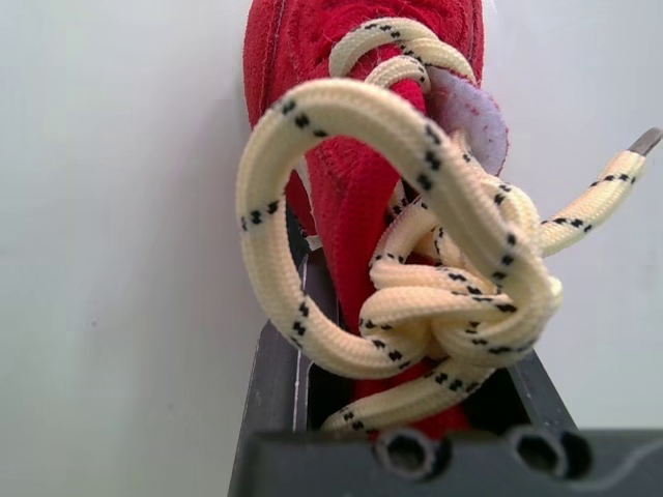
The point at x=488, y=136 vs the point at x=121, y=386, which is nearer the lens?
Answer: point at x=488, y=136
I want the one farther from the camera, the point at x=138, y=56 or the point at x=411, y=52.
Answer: point at x=138, y=56
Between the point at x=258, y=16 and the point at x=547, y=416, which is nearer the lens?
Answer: point at x=547, y=416
